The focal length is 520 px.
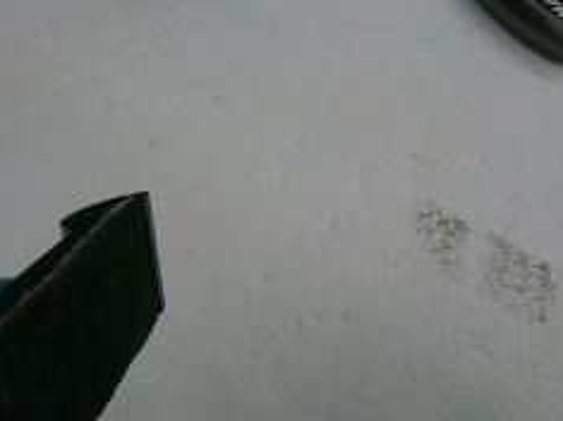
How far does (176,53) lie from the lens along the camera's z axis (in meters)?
0.241

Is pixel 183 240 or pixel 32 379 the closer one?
pixel 32 379

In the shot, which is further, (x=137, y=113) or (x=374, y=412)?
(x=137, y=113)

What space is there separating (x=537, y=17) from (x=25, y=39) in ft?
0.772

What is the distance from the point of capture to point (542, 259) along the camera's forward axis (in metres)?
0.157

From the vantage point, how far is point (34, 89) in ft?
0.770

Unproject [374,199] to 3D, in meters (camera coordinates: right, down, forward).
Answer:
(0.033, -0.004, 0.179)

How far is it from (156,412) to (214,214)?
0.066 metres

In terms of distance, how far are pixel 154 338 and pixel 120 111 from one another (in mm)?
104

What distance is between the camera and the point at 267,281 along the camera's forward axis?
16.5 cm

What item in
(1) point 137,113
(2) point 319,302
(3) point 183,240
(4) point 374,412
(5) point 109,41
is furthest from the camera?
(5) point 109,41

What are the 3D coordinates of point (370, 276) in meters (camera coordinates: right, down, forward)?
(0.028, 0.021, 0.161)

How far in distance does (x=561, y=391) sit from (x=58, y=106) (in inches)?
8.36

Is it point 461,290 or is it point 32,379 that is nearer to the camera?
point 32,379

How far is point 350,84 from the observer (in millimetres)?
215

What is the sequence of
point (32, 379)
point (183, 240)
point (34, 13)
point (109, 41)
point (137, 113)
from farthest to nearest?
point (34, 13), point (109, 41), point (137, 113), point (183, 240), point (32, 379)

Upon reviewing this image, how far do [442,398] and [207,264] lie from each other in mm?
82

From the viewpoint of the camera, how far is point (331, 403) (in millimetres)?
140

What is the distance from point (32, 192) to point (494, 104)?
0.179m

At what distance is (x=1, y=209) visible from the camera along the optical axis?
7.70 inches

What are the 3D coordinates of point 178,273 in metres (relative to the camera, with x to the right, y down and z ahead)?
(-0.032, 0.020, 0.171)

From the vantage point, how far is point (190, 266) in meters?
0.172

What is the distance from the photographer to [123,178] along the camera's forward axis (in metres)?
0.198
